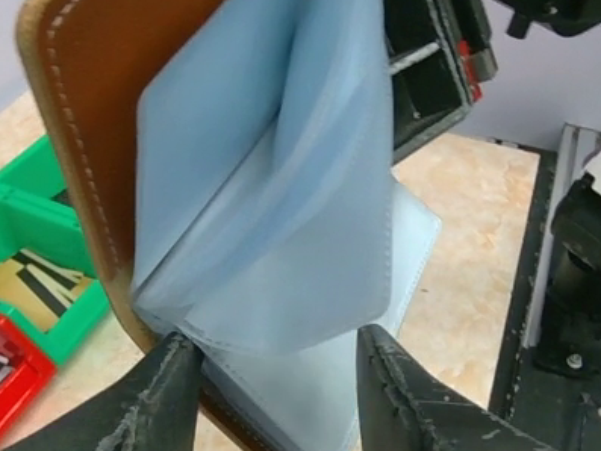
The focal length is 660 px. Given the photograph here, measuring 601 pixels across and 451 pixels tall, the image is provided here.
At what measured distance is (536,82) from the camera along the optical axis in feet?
2.845

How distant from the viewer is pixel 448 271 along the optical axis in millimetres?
700

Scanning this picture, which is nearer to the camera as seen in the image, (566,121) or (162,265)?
(162,265)

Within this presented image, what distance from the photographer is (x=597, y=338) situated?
0.623 meters

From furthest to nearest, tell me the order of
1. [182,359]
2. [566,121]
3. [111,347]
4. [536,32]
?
[566,121] > [536,32] > [111,347] > [182,359]

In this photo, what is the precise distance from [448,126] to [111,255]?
121 millimetres

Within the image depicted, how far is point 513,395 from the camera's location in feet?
1.937

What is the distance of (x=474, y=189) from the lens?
0.799m

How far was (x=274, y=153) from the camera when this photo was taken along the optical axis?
0.415 feet

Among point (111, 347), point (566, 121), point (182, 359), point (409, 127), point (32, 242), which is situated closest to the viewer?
point (182, 359)

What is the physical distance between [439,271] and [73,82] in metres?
0.624

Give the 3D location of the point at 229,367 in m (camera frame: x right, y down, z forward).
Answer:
(-0.015, 0.029, 0.131)

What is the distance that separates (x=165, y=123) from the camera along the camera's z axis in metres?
0.123

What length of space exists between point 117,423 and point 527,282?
2.161ft

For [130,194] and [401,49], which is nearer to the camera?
[130,194]

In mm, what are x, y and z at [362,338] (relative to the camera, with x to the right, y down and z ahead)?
(12, 23, 133)

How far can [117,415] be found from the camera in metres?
0.090

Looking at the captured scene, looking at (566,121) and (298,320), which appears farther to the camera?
(566,121)

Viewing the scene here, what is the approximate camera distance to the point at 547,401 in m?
0.583

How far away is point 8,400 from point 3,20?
1.872ft

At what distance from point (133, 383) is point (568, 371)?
579 mm

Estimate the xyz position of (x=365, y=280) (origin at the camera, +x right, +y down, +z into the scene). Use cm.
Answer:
(1.2, 1.1, 12.5)

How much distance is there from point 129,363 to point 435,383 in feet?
1.771
